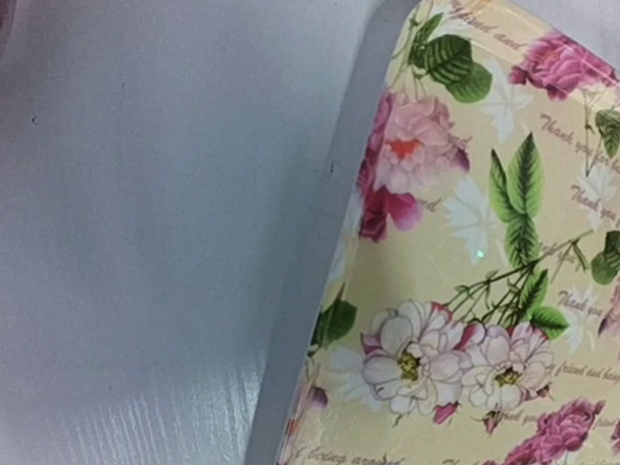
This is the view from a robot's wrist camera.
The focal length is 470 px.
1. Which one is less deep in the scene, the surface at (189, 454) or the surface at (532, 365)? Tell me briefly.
the surface at (189, 454)
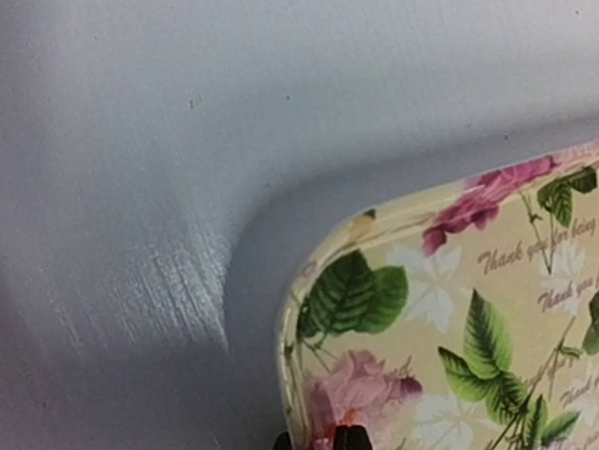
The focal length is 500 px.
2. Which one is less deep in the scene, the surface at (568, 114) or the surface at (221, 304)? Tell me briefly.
the surface at (221, 304)
